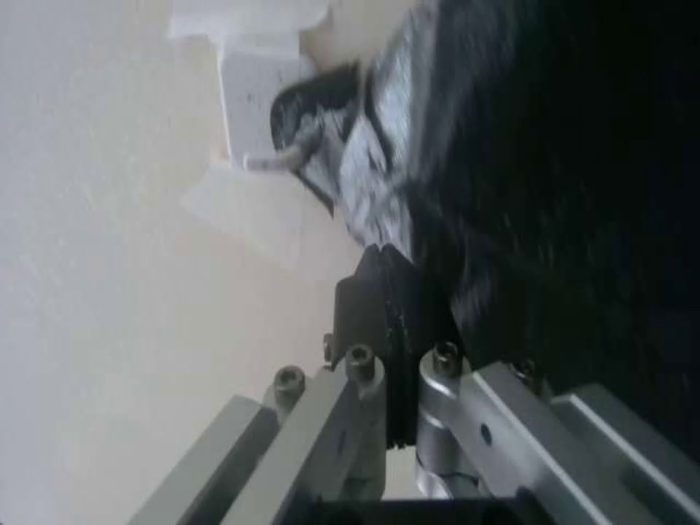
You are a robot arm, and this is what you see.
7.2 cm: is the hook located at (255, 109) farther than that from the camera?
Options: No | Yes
Yes

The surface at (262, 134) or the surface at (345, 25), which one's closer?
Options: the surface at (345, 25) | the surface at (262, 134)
the surface at (345, 25)

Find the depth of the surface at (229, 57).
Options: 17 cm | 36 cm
17 cm

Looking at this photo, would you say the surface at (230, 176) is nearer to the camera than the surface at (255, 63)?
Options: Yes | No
No

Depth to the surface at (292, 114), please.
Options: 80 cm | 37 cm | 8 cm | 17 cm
17 cm

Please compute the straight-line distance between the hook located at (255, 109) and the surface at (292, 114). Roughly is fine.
2 cm.

